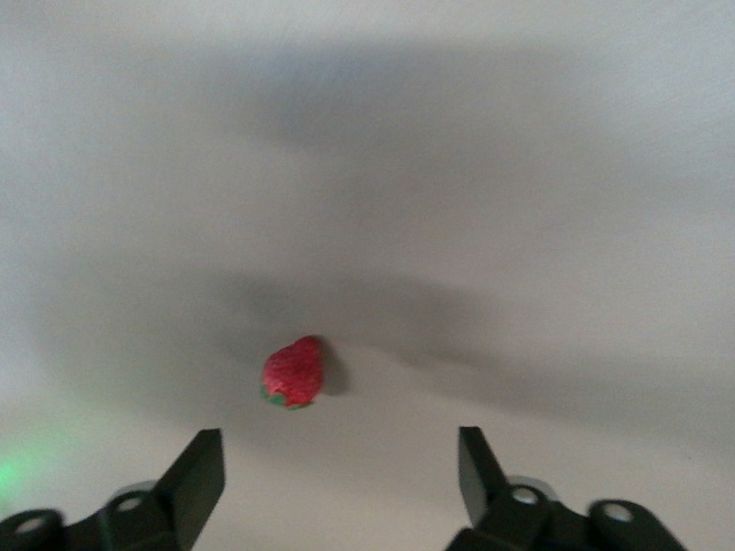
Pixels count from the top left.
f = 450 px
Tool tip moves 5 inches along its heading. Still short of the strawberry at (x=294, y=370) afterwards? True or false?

false

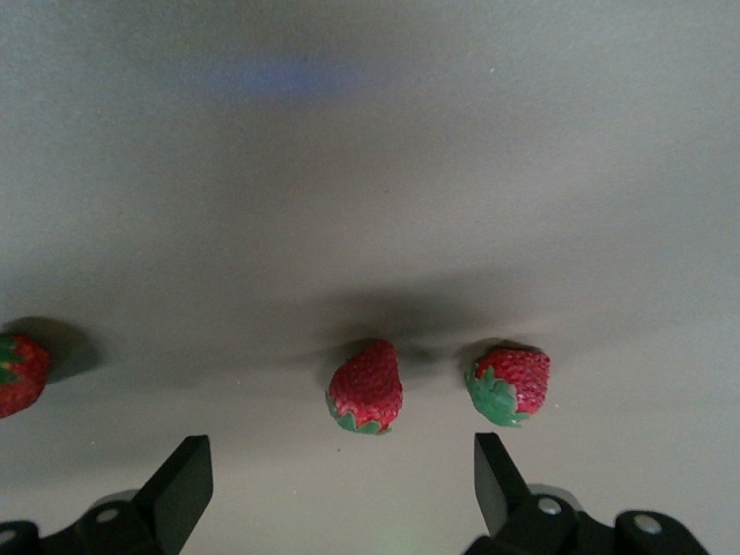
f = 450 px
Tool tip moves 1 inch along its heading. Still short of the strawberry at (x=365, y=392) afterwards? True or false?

false

